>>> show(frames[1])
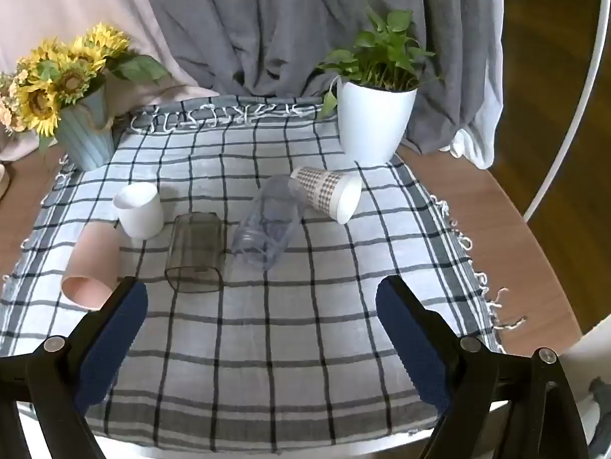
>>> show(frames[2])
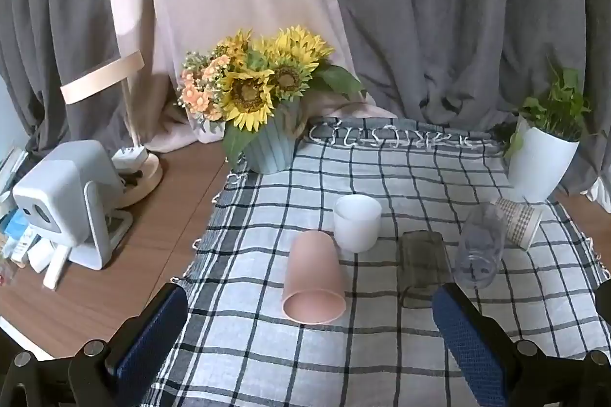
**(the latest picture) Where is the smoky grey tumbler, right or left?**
Right.

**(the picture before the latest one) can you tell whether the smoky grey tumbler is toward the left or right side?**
Left.

